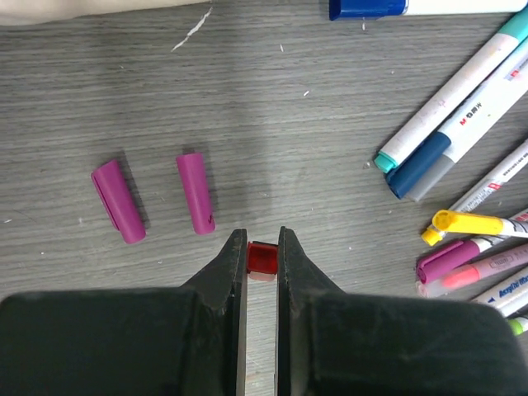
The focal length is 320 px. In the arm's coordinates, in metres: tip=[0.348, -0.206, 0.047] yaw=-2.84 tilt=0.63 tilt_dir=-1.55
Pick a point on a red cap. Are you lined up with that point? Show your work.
Red cap: pixel (262, 257)
Where the gripper would land if it went straight down: (248, 214)
Gap right in the image ≈ -0.001 m
Gap up in the image ≈ -0.005 m
Image right, in the arm's axes = (cos(yaw), sin(yaw)) = (cos(-2.84), sin(-2.84)) = (-0.955, -0.297)
Image up, in the arm's axes = (-sin(yaw), cos(yaw)) = (0.297, -0.955)
Move = gap right × image right + gap up × image up = -0.001 × (-0.955, -0.297) + (-0.005) × (0.297, -0.955) = (-0.001, 0.005) m
Target = tip + move = (0.348, -0.206) + (-0.001, 0.005) = (0.347, -0.201) m
Distance to move = √((-0.001)² + 0.005²) = 0.005 m
Lined up (within 0.02 m)? 0.005 < 0.02, so yes
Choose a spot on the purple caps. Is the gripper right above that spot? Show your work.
Purple caps: pixel (195, 192)
Where the gripper would land if it went straight down: (248, 214)
Gap right in the image ≈ -0.028 m
Gap up in the image ≈ 0.018 m
Image right, in the arm's axes = (cos(yaw), sin(yaw)) = (cos(-2.84), sin(-2.84)) = (-0.955, -0.297)
Image up, in the arm's axes = (-sin(yaw), cos(yaw)) = (0.297, -0.955)
Move = gap right × image right + gap up × image up = -0.028 × (-0.955, -0.297) + 0.018 × (0.297, -0.955) = (0.032, -0.009) m
Target = tip + move = (0.348, -0.206) + (0.032, -0.009) = (0.380, -0.215) m
Distance to move = √(0.032² + (-0.009)²) = 0.033 m
Lined up (within 0.02 m)? 0.033 ≥ 0.02, so no
